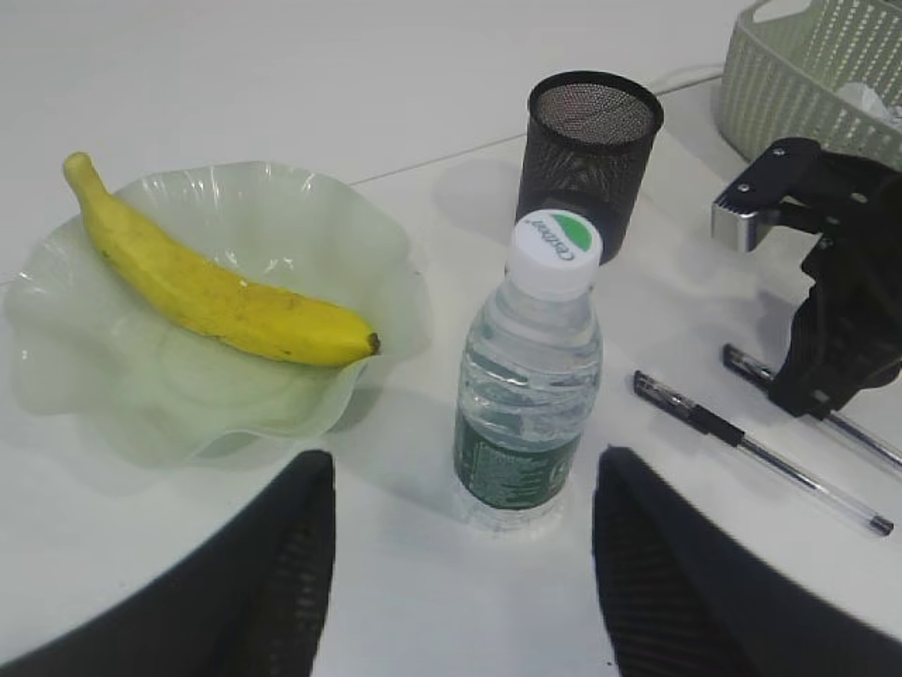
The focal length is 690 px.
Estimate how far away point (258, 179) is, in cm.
45.2
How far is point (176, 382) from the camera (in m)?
0.401
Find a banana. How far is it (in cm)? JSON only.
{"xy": [274, 323], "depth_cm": 38.5}
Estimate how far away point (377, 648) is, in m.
0.315
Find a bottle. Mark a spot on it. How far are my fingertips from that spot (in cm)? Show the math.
Where the fingertips would meet: pixel (465, 499), depth ≈ 12.0 cm
Bottle: pixel (530, 363), depth ≈ 26.2 cm
Ahead = object depth - fingertip depth = 26.2 - 12.0 = 14.2 cm
Right of the fingertips ≈ 2.7 cm
Down from the fingertips ≈ -1.4 cm
Distance = √(ahead² + right² + down²) = √(14.2² + 2.7² + (-1.4)²) = 14.5 cm
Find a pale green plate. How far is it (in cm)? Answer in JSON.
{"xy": [99, 356], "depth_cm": 39.2}
